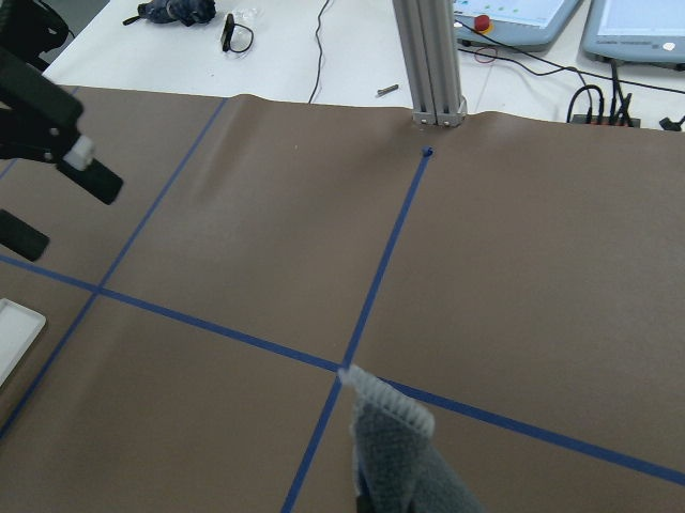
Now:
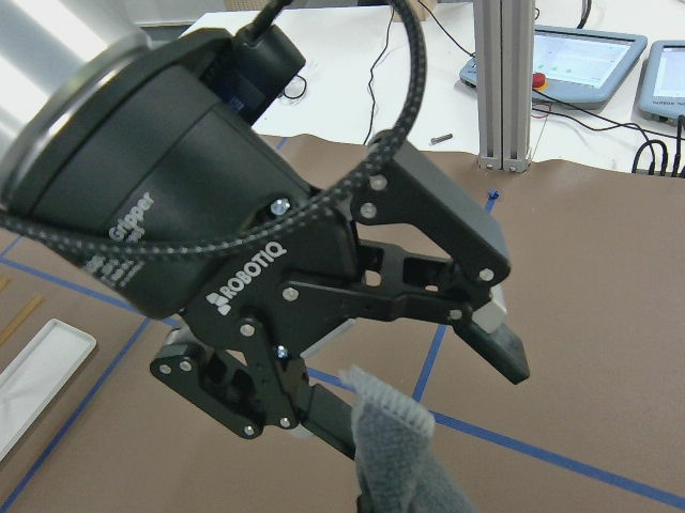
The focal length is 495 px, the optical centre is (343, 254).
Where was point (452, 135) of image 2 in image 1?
[398, 86]
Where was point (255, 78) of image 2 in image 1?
moved
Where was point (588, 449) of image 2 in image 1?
[501, 400]
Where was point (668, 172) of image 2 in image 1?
[605, 117]
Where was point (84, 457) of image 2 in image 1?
[39, 432]
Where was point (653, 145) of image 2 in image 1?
[590, 91]
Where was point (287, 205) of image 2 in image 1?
moved
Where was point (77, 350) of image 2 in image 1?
[28, 328]
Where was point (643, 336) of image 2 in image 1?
[560, 289]
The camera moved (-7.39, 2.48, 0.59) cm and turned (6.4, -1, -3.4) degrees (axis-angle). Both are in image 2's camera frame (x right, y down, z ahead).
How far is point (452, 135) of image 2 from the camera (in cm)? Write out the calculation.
Same point in image 1: (398, 86)
Lens distortion: small
Corrected for the turn = (398, 86) rotated by (-6.4, 1, 3.4) degrees = (413, 149)
Shift in x = 413 - 452 = -39 px
Pixels from centre = 413 - 343 = 70 px
Depth = (focal length · move right - pixels from centre · move ahead) / shift = (495 · (-7.39) - 70 · 0.59) / (-39) = (-3658.05 - 41.3) / (-39) = -3699.35 / (-39) = 94.9 cm
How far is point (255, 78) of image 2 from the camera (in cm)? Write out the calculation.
Same point in image 1: it moved, so can't triangulate
Depth ≈ 22.2 cm
